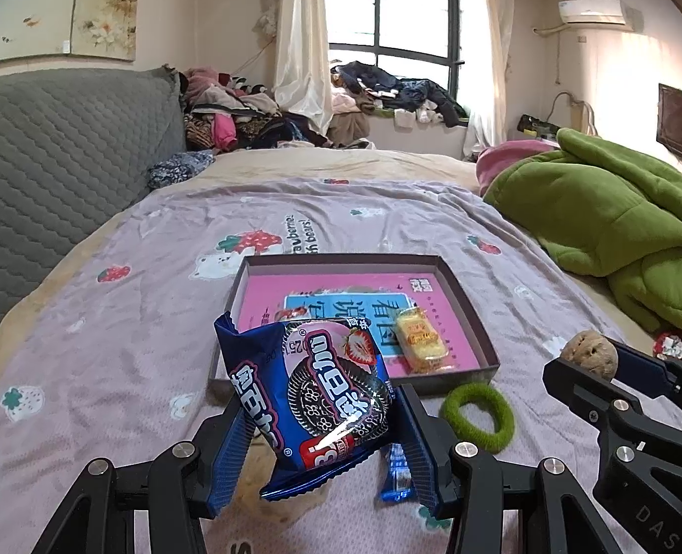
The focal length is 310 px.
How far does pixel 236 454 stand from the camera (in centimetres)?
8.1

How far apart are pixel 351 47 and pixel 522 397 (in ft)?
11.339

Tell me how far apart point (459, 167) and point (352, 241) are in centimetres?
98.7

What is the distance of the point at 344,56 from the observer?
103.61 inches

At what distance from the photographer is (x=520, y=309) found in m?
0.404

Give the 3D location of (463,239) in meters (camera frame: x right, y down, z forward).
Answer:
(0.240, -0.077, 0.571)

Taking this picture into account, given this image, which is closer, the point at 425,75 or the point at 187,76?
the point at 187,76

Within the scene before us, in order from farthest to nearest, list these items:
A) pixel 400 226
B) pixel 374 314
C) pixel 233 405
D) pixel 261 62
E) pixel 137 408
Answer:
pixel 261 62
pixel 400 226
pixel 374 314
pixel 137 408
pixel 233 405

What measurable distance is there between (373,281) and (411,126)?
255.0cm

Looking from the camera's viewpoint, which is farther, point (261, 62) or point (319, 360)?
point (261, 62)

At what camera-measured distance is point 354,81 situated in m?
2.394

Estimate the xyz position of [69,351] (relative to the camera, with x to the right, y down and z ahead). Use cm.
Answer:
(-36.4, 8.8, 28.3)

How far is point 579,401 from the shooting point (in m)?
0.089

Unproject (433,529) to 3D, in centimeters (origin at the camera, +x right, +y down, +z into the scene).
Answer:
(7.2, 18.4, 16.2)

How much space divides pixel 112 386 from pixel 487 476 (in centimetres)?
35.5

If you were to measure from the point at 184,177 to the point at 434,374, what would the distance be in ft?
3.785

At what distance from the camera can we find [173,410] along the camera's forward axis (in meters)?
0.246

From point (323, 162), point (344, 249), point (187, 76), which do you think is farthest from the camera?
point (187, 76)

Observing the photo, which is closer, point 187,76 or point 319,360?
point 319,360

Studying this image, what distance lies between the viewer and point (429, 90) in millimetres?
2412

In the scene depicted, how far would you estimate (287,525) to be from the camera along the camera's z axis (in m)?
0.168

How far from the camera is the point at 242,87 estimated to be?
81.02 inches

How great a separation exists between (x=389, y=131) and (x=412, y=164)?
155.0 cm
